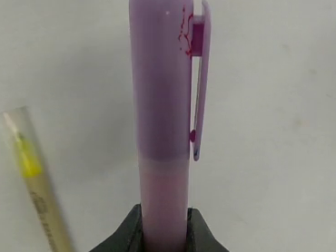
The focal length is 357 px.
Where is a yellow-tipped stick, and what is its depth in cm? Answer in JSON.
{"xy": [39, 191], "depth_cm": 21.4}
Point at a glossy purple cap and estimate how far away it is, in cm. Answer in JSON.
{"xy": [161, 62], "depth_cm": 7.8}
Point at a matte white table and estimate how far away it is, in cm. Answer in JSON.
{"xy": [332, 134], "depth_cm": 33.2}
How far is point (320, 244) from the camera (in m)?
0.341
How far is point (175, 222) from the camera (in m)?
0.111
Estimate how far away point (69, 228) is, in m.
0.226
